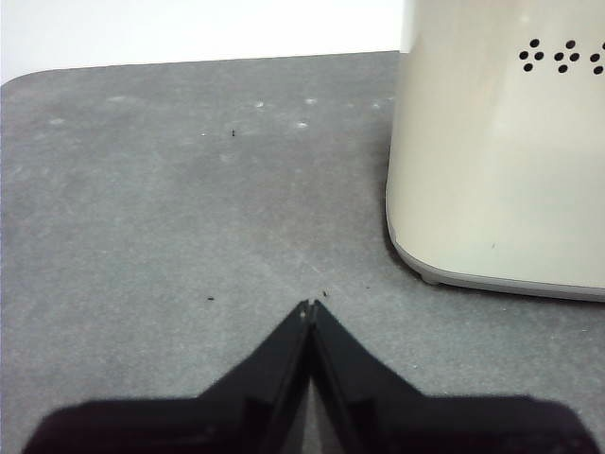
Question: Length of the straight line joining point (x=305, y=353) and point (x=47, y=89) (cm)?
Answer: 64.2 cm.

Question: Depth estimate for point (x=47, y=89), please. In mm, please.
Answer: 593 mm.

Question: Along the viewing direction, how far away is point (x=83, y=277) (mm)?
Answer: 290 mm.

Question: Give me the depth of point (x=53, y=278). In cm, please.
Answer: 29.1 cm.

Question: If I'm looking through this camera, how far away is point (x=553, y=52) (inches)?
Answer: 6.7 in.

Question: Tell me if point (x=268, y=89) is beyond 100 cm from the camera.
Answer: Nope.

